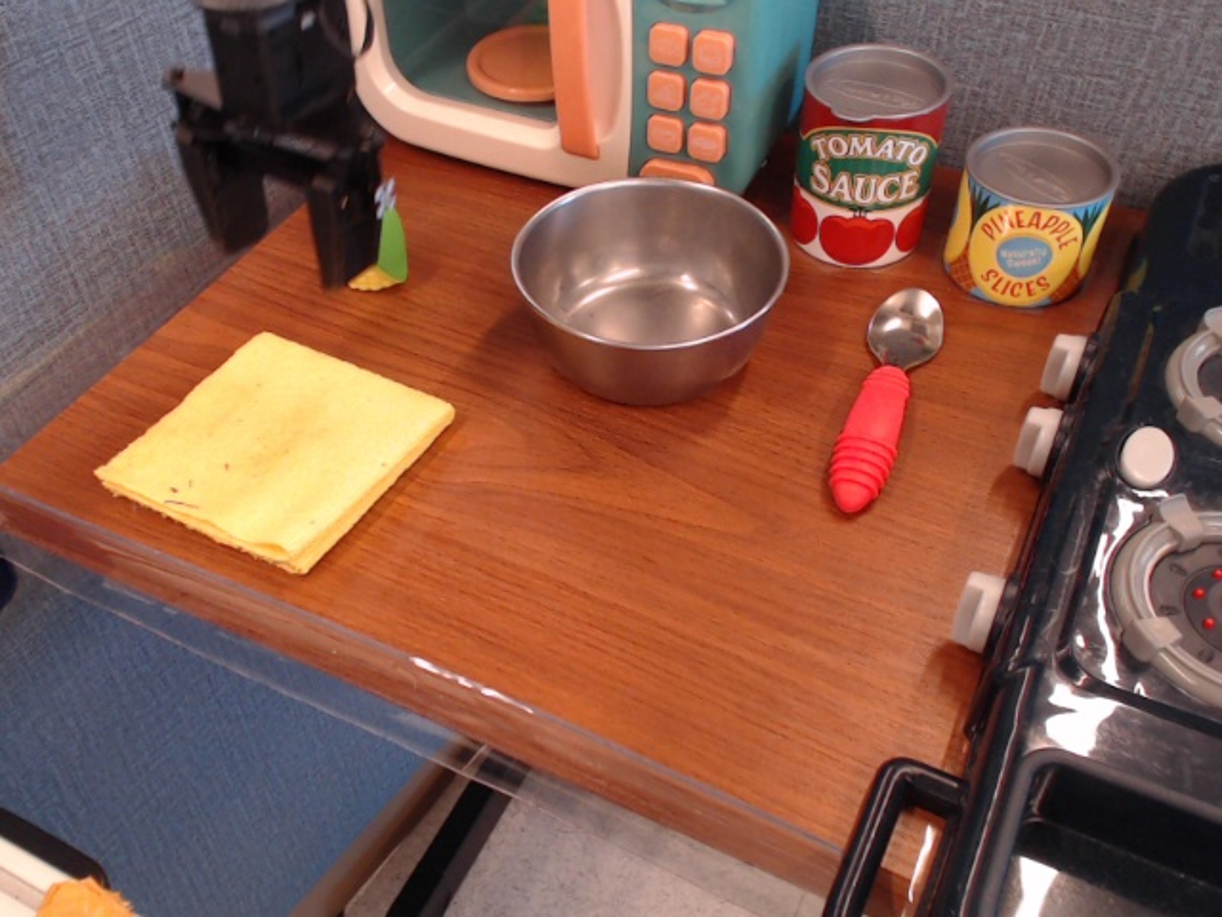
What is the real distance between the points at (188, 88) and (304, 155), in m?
0.05
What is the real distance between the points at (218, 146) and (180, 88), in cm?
2.4
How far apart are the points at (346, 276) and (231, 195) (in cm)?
6.5
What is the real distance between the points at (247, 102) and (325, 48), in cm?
3.5
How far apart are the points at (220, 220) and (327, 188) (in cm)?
7.2
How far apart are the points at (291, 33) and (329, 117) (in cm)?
3.2
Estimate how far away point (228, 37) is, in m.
0.41
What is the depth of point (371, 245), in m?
0.46
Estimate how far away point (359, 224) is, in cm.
45.2
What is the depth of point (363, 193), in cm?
42.6
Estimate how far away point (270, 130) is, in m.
0.42
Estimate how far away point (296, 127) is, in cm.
42.0
